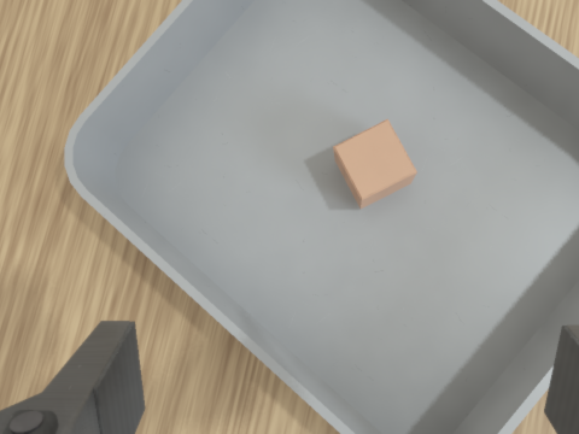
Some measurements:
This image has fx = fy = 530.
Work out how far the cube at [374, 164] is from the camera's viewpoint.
285 mm
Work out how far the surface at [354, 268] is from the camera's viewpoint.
313 mm
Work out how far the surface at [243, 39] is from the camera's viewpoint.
341 mm
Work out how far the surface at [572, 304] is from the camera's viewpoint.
279 mm
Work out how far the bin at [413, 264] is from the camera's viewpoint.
309 mm
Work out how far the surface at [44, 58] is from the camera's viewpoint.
359 mm
